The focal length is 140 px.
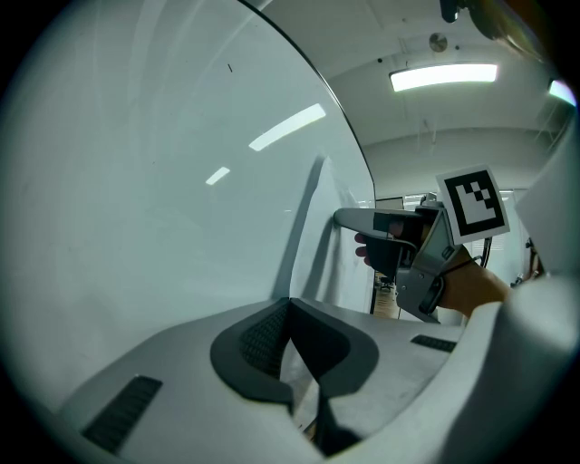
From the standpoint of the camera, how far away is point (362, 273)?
0.347 meters

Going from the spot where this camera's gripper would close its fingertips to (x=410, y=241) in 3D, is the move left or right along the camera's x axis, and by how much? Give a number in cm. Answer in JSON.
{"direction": "right", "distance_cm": 11.9}

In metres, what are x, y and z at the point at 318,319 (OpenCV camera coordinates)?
(0.017, 0.051, 0.071)

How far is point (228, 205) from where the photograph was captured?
76 millimetres

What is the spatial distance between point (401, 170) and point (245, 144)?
307.1 centimetres

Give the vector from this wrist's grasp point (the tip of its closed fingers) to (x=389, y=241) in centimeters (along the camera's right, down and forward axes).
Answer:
(10.9, -4.3, 3.0)

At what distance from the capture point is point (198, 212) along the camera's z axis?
6.3cm

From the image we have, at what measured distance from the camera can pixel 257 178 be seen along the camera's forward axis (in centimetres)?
9.3

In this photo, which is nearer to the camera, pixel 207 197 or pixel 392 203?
pixel 207 197

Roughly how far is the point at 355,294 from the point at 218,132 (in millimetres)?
374

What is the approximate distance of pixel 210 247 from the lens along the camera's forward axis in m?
0.068

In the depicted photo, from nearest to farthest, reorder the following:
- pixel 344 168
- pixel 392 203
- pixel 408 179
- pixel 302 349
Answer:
1. pixel 302 349
2. pixel 344 168
3. pixel 408 179
4. pixel 392 203

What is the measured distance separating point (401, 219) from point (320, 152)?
0.132m

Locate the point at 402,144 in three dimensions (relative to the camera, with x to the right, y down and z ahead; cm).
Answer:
(219.7, -172.0, 193.9)

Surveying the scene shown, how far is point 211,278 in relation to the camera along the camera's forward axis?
0.067 meters

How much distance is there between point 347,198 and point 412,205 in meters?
2.692

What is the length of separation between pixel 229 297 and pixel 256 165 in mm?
91

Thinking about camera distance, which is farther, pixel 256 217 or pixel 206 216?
pixel 256 217

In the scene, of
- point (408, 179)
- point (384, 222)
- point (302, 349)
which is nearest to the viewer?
point (302, 349)

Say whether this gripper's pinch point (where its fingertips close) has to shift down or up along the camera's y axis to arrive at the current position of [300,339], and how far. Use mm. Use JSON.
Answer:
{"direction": "down", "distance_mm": 24}

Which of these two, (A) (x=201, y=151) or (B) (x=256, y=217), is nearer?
(A) (x=201, y=151)

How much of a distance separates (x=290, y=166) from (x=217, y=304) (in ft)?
0.407

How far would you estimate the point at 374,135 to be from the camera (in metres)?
2.024

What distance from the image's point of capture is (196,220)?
0.062 meters

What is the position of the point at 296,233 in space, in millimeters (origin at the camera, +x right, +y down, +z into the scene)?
(6, 1, 126)

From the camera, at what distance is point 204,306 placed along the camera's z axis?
6.2 centimetres

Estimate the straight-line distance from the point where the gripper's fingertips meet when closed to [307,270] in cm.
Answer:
3.3
